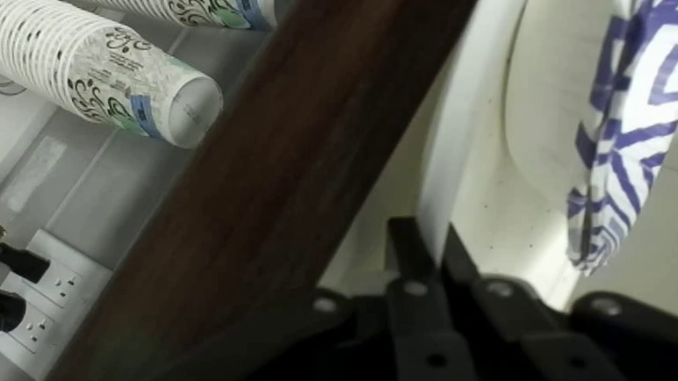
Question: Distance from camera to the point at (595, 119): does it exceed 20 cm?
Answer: no

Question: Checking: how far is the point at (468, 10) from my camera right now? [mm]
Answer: Relative to the camera, the point at (468, 10) sits at a depth of 187 mm.

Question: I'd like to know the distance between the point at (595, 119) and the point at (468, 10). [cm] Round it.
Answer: As the crow flies, the point at (595, 119) to the point at (468, 10) is 5 cm.

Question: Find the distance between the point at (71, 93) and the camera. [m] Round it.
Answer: The point at (71, 93) is at a depth of 0.53 m.

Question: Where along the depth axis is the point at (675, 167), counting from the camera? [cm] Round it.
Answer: Seen from the camera, the point at (675, 167) lies at a depth of 45 cm.

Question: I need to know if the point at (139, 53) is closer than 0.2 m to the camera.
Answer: no

